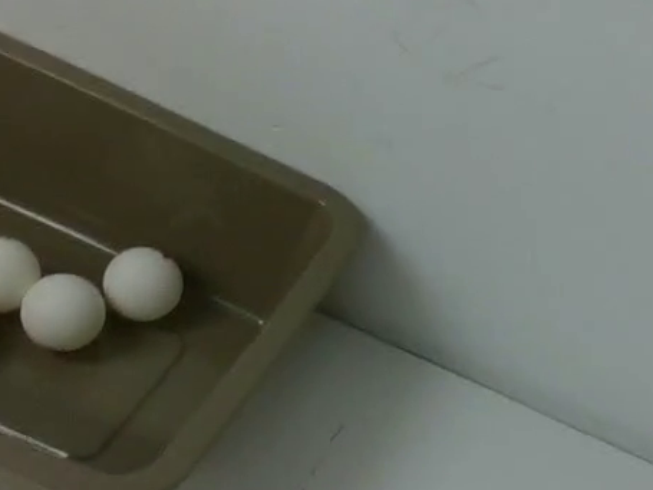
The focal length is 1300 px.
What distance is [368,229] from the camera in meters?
0.720

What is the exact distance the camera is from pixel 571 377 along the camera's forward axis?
0.721m

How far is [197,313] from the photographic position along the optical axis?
746 millimetres

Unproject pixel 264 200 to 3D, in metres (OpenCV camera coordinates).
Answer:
(-0.032, -0.023, 0.710)

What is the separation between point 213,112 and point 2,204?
142 millimetres

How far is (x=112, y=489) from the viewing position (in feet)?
1.834

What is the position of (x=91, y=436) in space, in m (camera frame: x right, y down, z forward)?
(-0.115, 0.096, 0.684)

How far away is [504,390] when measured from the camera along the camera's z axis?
75.0 cm

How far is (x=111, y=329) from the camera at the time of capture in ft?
2.398

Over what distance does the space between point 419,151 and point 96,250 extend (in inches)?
8.06

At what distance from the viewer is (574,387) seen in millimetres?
725

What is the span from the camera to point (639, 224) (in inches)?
24.83

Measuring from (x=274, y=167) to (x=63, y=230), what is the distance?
0.459ft

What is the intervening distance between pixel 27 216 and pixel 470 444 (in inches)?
10.91

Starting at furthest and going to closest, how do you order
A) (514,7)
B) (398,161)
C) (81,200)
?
(81,200)
(398,161)
(514,7)

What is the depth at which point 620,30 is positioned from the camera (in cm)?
56.8

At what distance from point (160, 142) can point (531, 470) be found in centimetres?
26.4

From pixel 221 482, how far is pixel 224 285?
126 millimetres

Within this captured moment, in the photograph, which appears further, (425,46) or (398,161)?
(398,161)

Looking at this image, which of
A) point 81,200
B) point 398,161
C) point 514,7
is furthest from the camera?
point 81,200

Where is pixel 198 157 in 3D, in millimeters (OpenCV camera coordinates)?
(-65, -45, 713)

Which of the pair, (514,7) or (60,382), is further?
(60,382)
